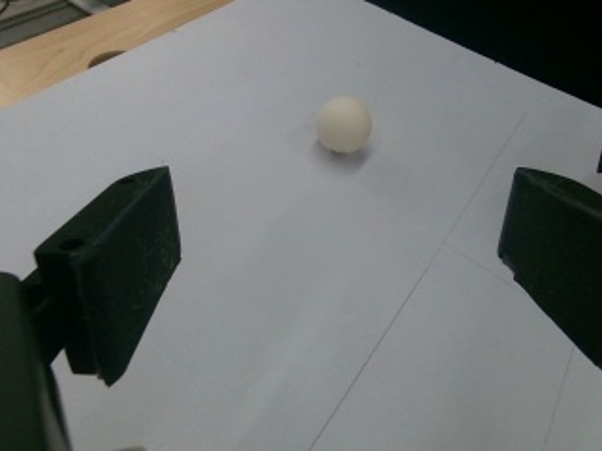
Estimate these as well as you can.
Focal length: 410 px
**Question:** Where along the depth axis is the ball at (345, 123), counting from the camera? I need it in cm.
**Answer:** 27.4

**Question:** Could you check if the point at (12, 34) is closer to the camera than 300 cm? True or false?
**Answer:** true

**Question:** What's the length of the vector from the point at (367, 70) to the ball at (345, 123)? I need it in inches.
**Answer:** 5.1

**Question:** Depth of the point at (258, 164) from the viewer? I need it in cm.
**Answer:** 28.6

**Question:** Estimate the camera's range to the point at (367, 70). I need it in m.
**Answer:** 0.375

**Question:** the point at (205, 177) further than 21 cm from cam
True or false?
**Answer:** true

